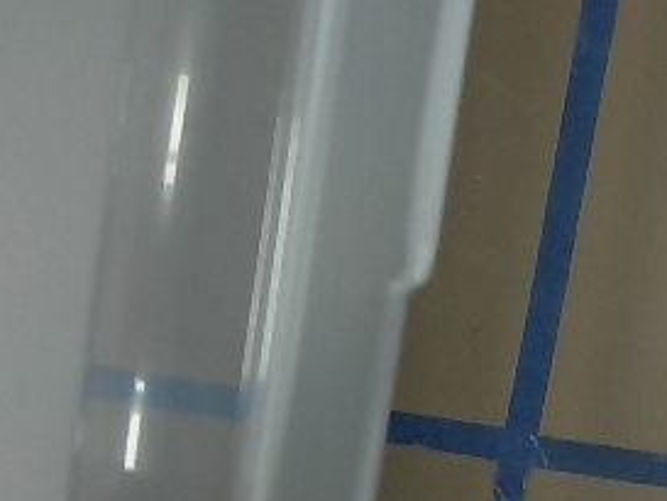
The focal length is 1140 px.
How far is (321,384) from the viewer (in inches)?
13.20

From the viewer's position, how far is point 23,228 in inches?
13.04

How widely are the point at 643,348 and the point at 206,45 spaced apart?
0.15m

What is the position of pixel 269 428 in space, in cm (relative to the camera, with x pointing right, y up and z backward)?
(-1.8, -5.1, -33.9)

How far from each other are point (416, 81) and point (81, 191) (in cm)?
9.8

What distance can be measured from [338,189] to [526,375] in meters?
0.08

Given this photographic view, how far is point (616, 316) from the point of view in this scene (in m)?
0.33

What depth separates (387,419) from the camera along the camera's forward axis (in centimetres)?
33.6

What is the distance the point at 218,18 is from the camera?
31.4cm

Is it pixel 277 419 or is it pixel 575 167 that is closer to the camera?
pixel 575 167

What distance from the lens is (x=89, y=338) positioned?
1.106ft

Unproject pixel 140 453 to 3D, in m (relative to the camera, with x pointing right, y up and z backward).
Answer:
(-0.055, -0.058, -0.344)

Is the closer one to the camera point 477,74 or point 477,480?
point 477,74

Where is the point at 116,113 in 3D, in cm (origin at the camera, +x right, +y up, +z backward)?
(-6.0, 3.8, -32.2)

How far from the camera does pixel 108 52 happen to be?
0.32m

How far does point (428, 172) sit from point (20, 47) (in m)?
0.12

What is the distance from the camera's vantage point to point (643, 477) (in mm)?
335

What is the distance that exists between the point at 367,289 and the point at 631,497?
10.0 centimetres

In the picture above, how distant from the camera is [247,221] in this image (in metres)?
0.33

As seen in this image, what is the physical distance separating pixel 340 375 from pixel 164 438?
0.177 ft

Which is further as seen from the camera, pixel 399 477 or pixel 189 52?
pixel 399 477
